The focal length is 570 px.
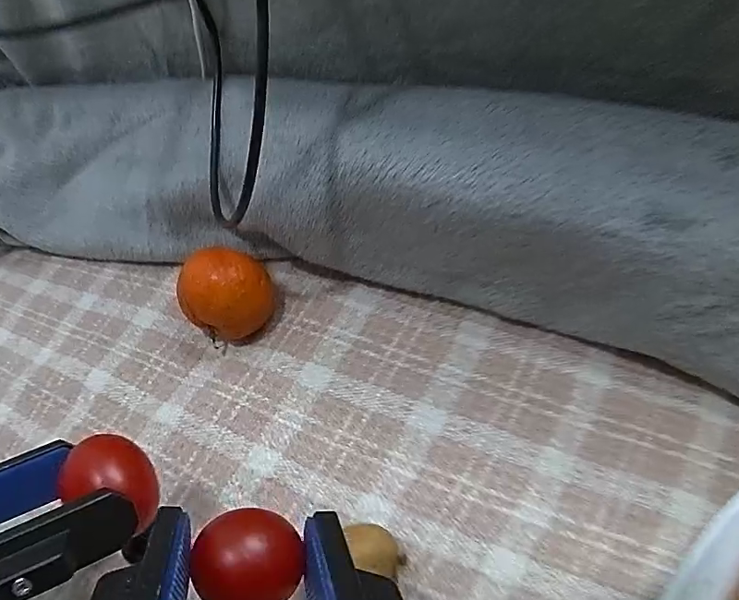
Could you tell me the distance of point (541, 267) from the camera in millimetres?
189

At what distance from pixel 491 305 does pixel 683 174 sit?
89 millimetres

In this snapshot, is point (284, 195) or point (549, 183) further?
point (284, 195)

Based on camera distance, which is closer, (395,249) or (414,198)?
(414,198)

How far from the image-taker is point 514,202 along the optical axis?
0.178 metres

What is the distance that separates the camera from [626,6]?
14.9 centimetres

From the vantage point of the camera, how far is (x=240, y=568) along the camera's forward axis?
0.348 ft

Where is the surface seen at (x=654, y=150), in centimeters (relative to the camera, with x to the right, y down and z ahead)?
(9.2, -4.9, 16.1)

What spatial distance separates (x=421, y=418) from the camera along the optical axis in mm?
201

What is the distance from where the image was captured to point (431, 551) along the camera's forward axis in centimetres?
17.2

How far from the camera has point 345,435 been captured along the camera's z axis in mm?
203

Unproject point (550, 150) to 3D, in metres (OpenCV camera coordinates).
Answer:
(0.059, -0.048, 0.173)

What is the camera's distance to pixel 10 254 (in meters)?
0.330

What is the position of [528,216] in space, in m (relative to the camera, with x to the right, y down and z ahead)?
(0.052, -0.027, 0.177)

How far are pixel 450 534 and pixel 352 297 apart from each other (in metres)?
0.105

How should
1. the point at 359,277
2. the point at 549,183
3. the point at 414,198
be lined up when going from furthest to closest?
the point at 359,277 > the point at 414,198 > the point at 549,183

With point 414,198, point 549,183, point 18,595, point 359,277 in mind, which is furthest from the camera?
point 359,277

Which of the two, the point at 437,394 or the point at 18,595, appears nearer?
the point at 18,595

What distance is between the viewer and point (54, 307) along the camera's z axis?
0.929ft

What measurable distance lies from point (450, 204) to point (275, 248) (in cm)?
9.2

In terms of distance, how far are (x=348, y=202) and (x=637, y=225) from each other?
0.334 feet

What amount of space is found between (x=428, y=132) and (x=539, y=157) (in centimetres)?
3.9

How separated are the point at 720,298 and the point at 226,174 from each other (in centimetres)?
19.3
